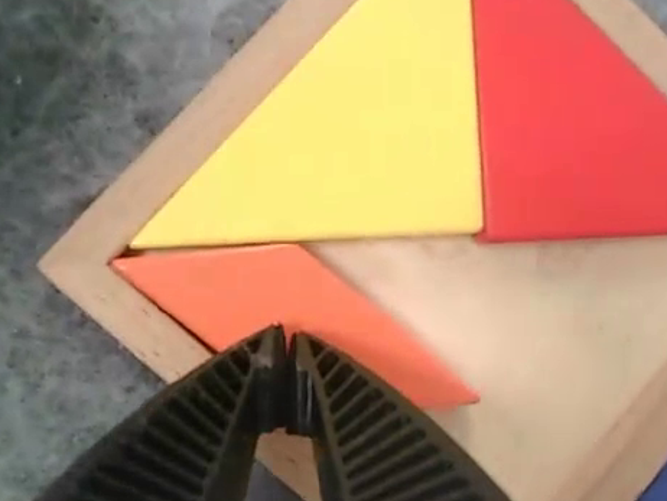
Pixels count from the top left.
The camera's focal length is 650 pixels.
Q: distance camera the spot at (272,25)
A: Around 12.8 centimetres.
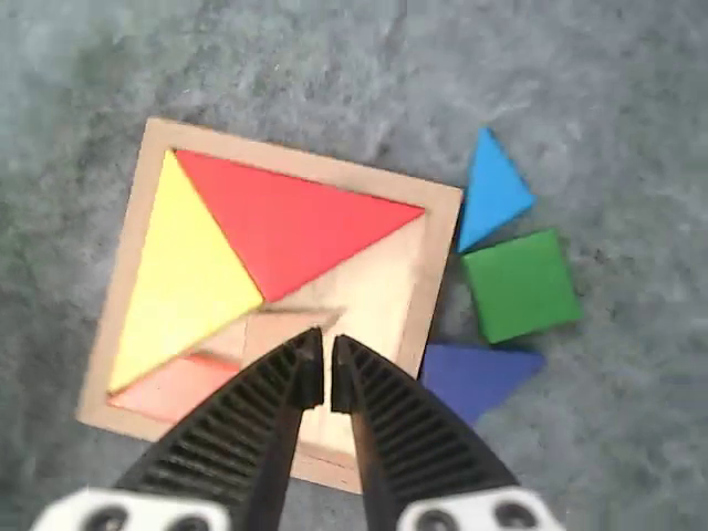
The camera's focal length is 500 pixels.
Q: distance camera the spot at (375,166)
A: Around 19.7 centimetres.
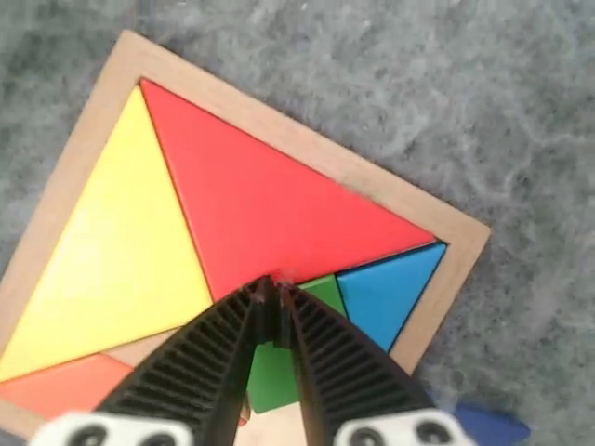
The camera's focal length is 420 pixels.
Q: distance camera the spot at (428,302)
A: Around 13.1 centimetres.
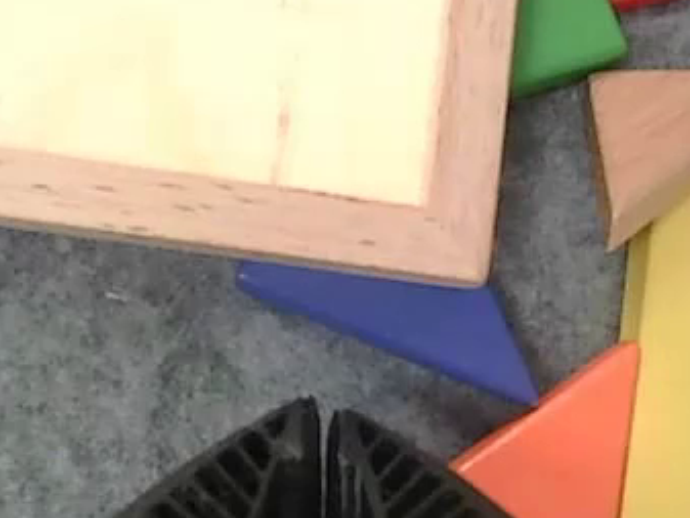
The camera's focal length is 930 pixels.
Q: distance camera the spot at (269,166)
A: Around 14.0 centimetres.
